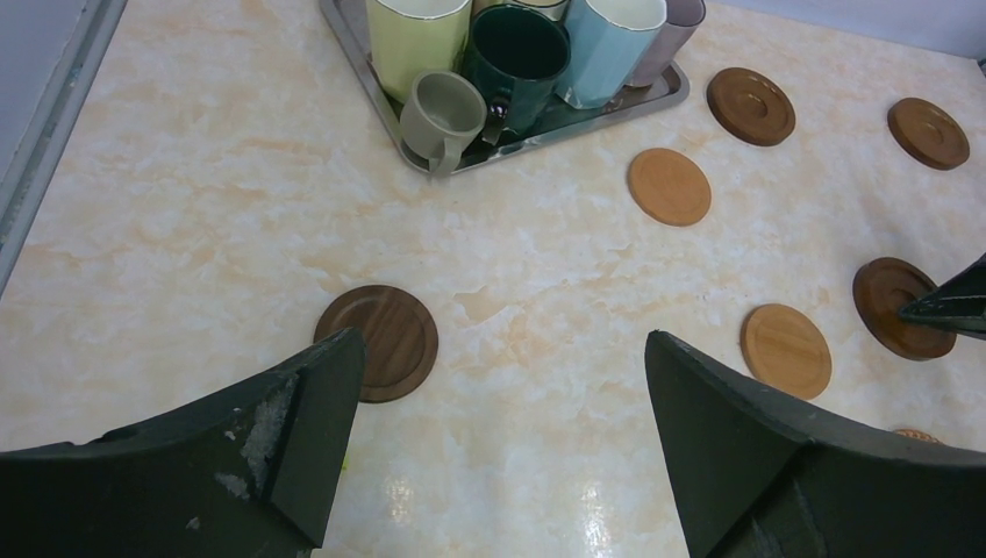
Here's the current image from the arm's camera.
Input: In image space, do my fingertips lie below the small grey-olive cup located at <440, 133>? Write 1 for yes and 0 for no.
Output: 1
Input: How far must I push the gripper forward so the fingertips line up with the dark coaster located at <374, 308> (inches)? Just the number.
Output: 5.8
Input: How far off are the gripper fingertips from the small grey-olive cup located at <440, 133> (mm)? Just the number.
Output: 284
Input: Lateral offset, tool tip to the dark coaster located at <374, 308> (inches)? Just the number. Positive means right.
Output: -3.8
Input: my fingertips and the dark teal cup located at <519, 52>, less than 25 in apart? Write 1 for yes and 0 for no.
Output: 1
